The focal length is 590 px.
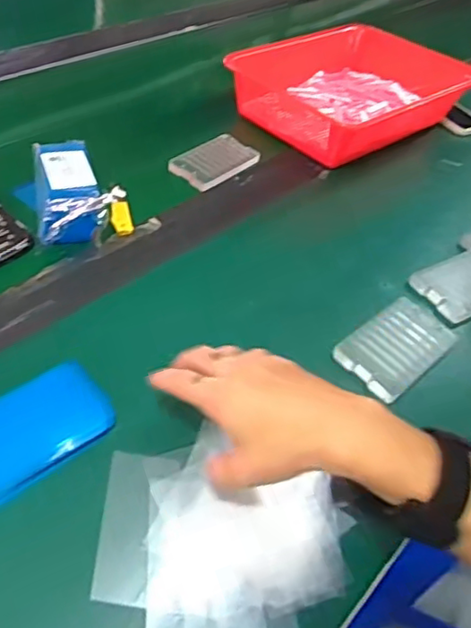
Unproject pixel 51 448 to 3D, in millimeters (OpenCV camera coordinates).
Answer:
(-144, 101, 470)

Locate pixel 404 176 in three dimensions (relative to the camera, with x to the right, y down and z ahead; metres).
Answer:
(0.230, -0.194, 0.827)

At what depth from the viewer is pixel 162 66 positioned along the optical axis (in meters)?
2.00

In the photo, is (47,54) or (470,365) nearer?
(470,365)

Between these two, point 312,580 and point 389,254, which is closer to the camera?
point 312,580

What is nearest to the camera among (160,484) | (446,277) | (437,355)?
(160,484)

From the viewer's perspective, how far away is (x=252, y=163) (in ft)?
2.60

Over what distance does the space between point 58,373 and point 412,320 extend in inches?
14.46

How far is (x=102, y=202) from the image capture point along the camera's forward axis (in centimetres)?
56.2

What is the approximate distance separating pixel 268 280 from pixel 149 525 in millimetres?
267

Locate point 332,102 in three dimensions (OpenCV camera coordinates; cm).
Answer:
(15.4, -33.4, 90.7)

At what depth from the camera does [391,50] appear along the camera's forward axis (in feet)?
3.26

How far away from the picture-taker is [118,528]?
0.46 metres

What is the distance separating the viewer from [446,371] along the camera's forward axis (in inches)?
24.81

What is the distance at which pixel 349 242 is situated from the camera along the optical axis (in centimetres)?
65.4

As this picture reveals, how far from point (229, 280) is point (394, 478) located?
0.28 metres

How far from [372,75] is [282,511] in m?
0.79

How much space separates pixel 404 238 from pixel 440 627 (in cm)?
67.3

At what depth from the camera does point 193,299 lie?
0.62 metres

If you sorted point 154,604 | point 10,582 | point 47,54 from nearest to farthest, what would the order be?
point 154,604 → point 10,582 → point 47,54

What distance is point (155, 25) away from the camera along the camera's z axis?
1.04 metres

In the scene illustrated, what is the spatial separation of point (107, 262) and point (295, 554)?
314mm
